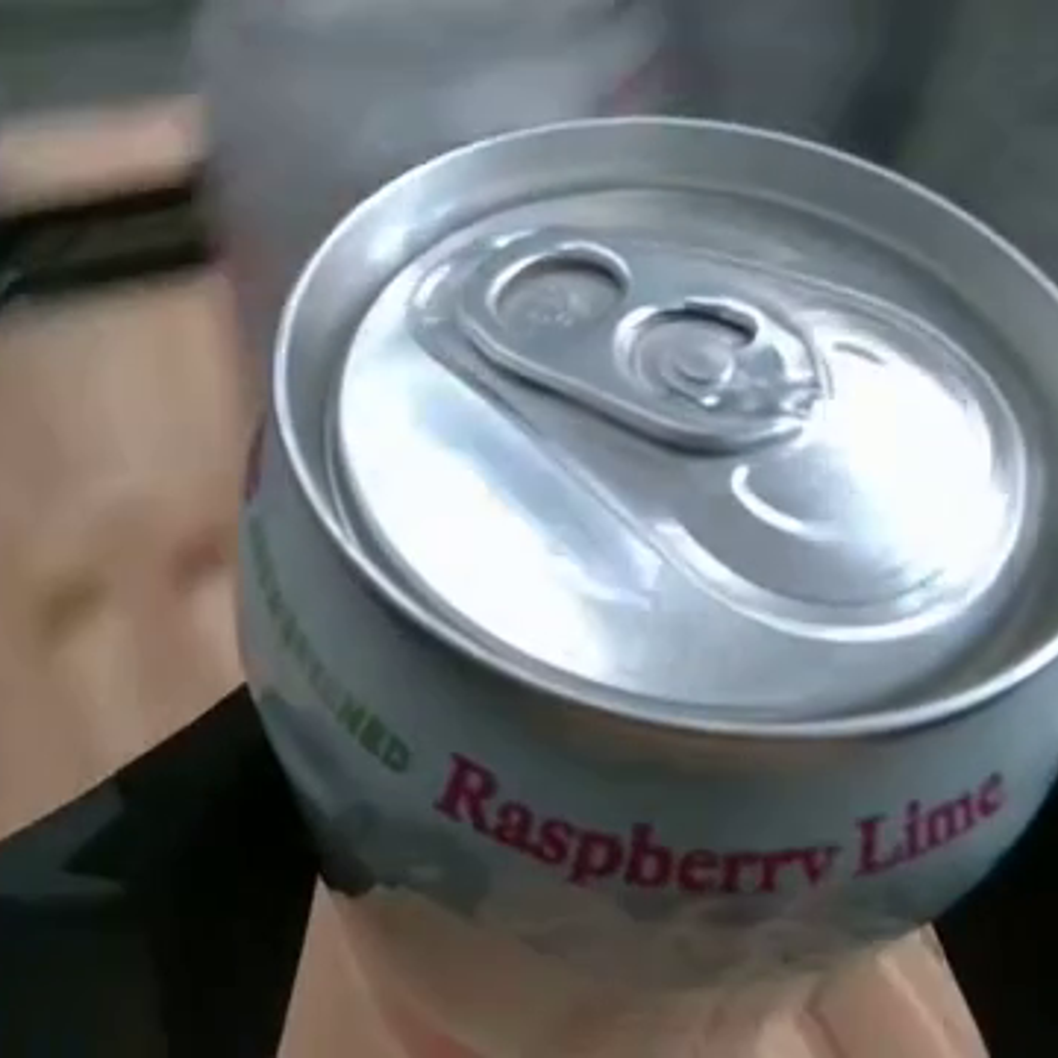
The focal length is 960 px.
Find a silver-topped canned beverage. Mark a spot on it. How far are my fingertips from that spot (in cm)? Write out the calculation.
Where the fingertips would meet: at (630, 690), depth ≈ 10.9 cm
Silver-topped canned beverage: at (692, 509), depth ≈ 5.9 cm
Forward = object depth − fingertip depth = 5.9 − 10.9 = -5.0 cm
Right of the fingertips ≈ -0.1 cm
Down from the fingertips ≈ -2.0 cm
Distance = √(forward² + right² + down²) = √((-5.0)² + (-0.1)² + (-2.0)²) = 5.4 cm
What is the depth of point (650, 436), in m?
0.062
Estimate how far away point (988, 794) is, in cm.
6.0
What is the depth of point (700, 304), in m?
0.069
